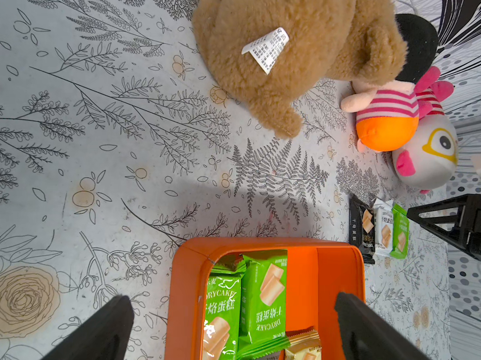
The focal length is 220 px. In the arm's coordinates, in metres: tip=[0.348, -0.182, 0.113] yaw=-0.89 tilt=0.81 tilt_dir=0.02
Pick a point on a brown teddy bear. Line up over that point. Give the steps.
Brown teddy bear: pixel (251, 94)
Spot straight below the gripper: (161, 261)
Error right in the picture ~ 0.057 m
Error up in the picture ~ 0.131 m
Picture right, in the arm's axes = (cos(yaw), sin(yaw)) = (cos(-0.89), sin(-0.89)) = (0.629, -0.777)
Picture up, in the arm's axes = (-sin(yaw), cos(yaw)) = (0.777, 0.629)
Move = error right * picture right + error up * picture up = 0.057 * (0.629, -0.777) + 0.131 * (0.777, 0.629) = (0.138, 0.038) m
New position = tip + move = (0.348, -0.182) + (0.138, 0.038) = (0.486, -0.144) m
Length of the move = sqrt(0.138**2 + 0.038**2) = 0.143 m
Lined up before moving (within 0.02 m)? 0.143 >= 0.02, so no
